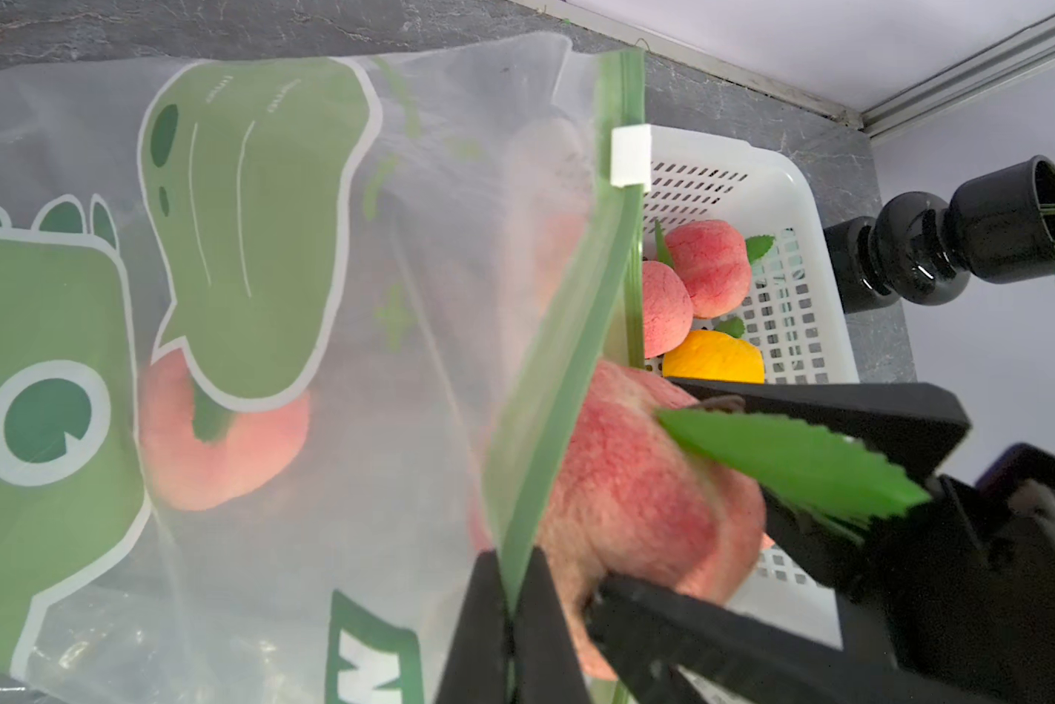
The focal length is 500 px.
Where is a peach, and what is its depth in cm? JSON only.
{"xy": [706, 243], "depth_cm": 36.7}
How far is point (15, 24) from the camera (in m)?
0.27
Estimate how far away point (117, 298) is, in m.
0.24
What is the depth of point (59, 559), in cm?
21.5
